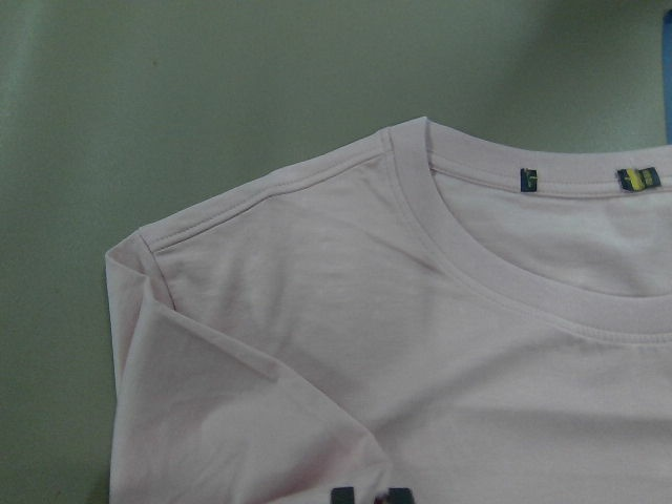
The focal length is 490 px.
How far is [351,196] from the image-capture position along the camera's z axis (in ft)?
0.792

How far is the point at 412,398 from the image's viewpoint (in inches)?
8.27

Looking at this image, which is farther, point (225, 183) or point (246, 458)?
point (225, 183)

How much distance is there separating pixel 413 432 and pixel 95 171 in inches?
8.06

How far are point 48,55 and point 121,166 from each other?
0.300 ft

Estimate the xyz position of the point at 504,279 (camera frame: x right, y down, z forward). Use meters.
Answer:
(0.077, 0.011, 0.223)

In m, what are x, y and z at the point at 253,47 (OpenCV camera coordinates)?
(-0.047, -0.117, 0.275)

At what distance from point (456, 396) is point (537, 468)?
41 millimetres

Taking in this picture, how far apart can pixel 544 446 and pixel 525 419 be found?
0.012 metres

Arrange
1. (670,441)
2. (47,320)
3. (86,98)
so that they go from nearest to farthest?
(670,441)
(47,320)
(86,98)

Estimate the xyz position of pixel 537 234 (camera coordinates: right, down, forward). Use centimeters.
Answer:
(9.4, -0.9, 22.9)

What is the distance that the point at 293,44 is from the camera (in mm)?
274

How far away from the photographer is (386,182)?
0.242 m

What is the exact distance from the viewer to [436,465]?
0.659ft

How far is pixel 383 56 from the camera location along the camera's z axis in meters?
0.268

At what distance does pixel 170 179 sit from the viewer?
0.827 feet

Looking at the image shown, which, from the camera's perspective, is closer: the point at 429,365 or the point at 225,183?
the point at 429,365

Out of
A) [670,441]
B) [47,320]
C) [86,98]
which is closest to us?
[670,441]

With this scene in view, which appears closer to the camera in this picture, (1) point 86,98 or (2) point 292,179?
(2) point 292,179

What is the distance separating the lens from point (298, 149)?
25.3 cm

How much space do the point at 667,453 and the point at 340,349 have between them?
0.461 feet

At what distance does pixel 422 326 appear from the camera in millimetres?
219

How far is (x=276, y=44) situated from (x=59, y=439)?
226mm
